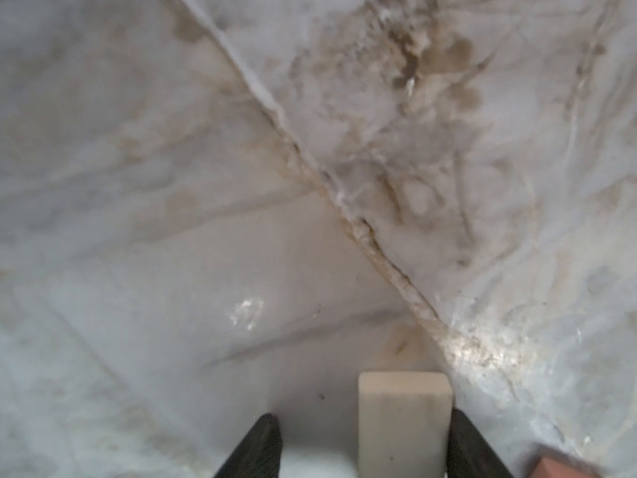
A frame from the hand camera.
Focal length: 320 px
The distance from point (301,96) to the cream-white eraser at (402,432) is 8.3 cm.
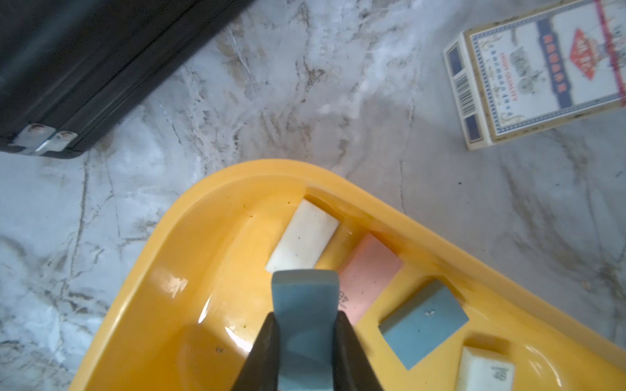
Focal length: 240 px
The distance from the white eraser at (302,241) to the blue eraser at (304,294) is 5.0 cm.
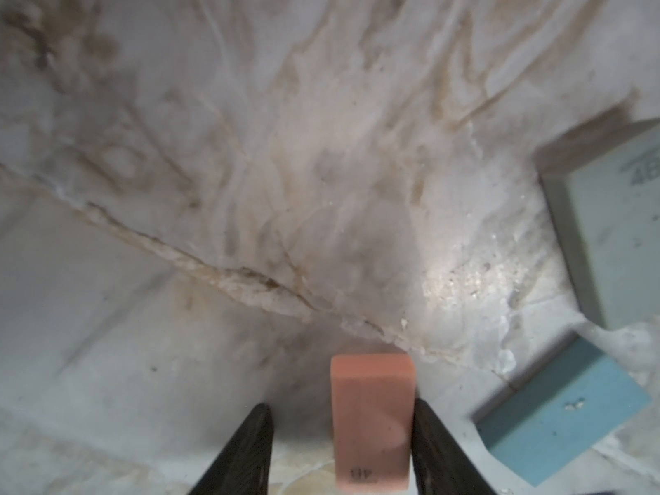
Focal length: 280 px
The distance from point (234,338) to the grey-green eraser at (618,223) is 10.6 cm.
